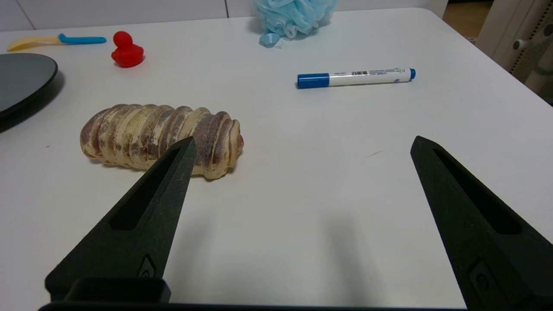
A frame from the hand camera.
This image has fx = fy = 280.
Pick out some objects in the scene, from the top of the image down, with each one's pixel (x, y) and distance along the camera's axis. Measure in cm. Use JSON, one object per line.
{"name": "blue mesh bath sponge", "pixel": [279, 18], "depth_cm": 44.5}
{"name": "yellow and blue utensil", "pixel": [27, 42], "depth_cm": 53.2}
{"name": "red rubber duck", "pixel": [127, 54], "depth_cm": 41.5}
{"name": "blue and white marker", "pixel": [396, 75], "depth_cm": 35.2}
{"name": "dark gray plate", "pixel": [23, 76], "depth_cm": 40.3}
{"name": "brown striped bread roll", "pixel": [134, 136], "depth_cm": 24.2}

